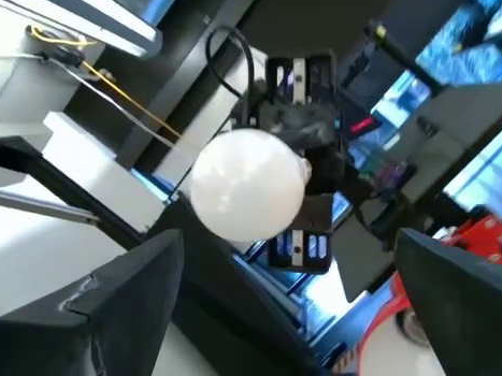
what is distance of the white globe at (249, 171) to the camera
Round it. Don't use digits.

Six inches

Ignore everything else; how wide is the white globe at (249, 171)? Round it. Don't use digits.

Two inches

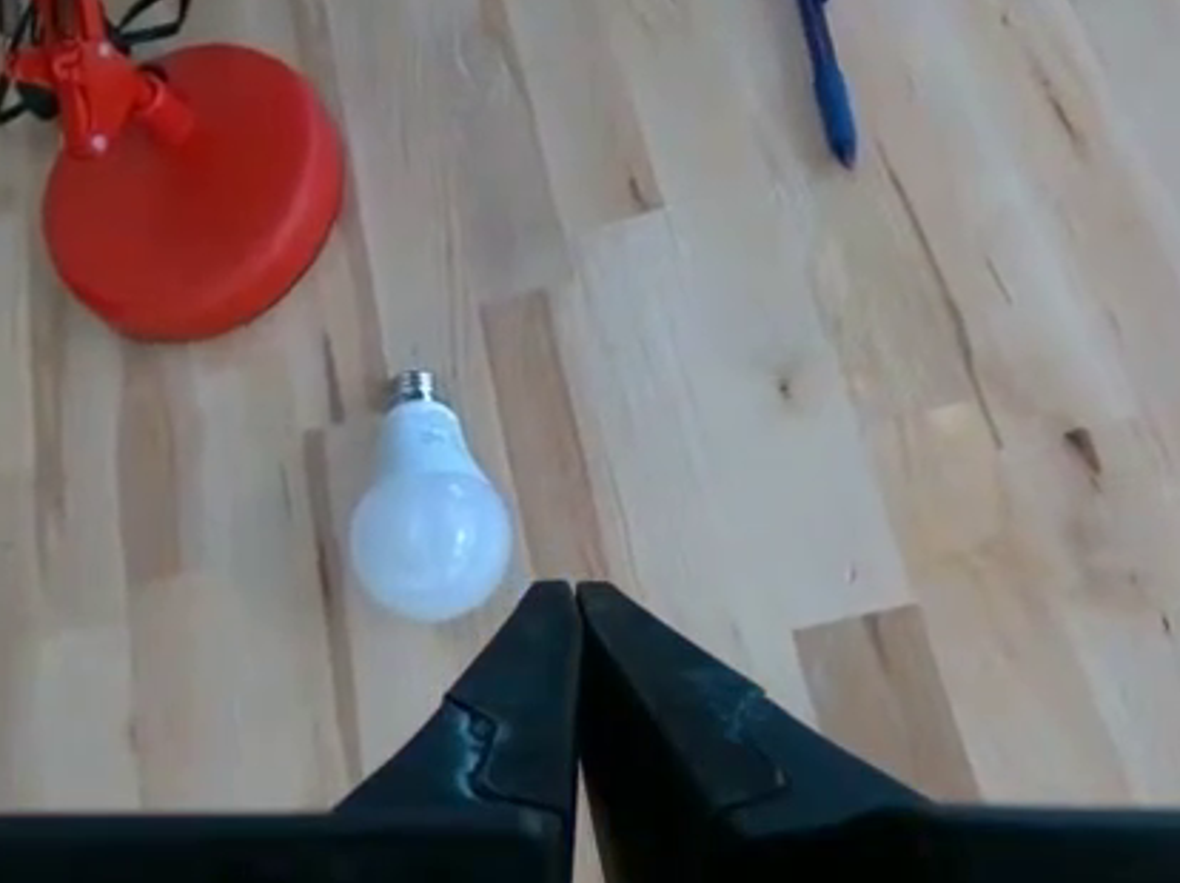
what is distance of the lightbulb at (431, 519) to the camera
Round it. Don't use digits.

Twelve inches

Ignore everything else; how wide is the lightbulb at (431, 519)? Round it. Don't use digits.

Two inches

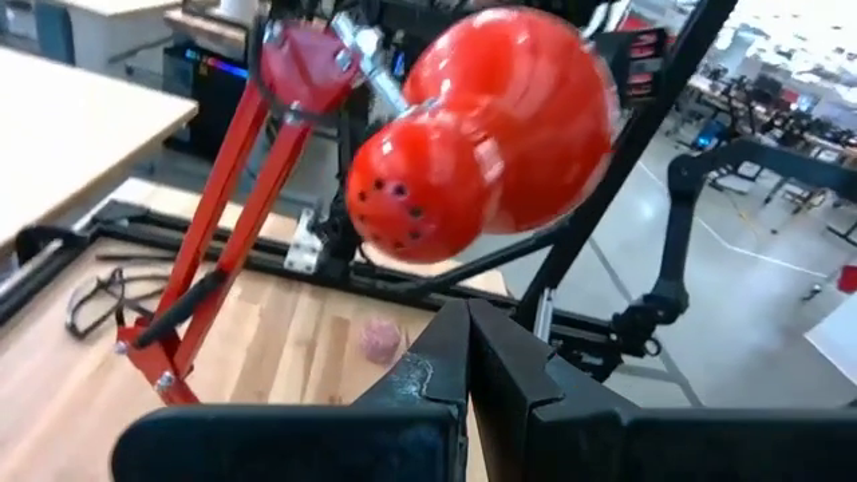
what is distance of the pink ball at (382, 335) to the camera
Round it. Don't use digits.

Twenty-five inches

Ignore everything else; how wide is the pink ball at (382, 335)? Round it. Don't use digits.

Two inches

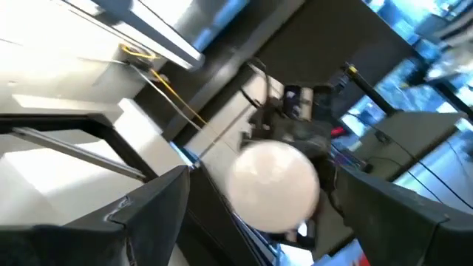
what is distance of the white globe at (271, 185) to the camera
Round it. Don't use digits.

Five inches

